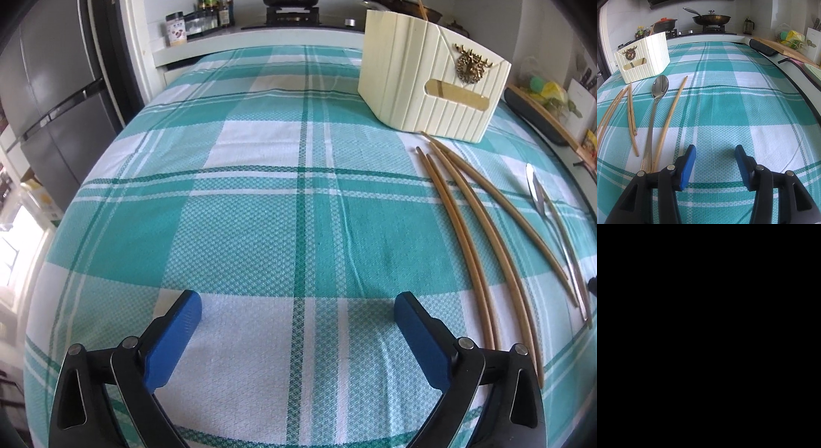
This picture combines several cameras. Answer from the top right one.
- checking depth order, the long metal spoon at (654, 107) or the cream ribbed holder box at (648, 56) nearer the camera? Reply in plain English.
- Of the two, the long metal spoon at (654, 107) and the cream ribbed holder box at (648, 56), the one nearest the camera is the long metal spoon.
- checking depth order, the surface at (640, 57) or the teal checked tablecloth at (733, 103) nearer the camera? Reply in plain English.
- Of the two, the surface at (640, 57) and the teal checked tablecloth at (733, 103), the one nearest the camera is the teal checked tablecloth at (733, 103).
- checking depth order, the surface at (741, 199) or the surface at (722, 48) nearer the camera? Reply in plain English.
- Of the two, the surface at (741, 199) and the surface at (722, 48), the one nearest the camera is the surface at (741, 199).
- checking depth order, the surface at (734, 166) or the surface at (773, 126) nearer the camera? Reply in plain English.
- Of the two, the surface at (734, 166) and the surface at (773, 126), the one nearest the camera is the surface at (734, 166).
